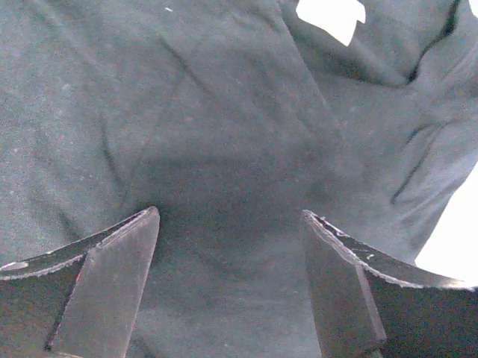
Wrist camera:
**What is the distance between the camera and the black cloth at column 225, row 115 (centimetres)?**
14.8 cm

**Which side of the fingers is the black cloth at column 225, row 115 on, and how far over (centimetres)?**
0.1 cm to the left

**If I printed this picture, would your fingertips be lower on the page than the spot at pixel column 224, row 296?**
no

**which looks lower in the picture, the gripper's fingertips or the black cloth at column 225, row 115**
the gripper's fingertips

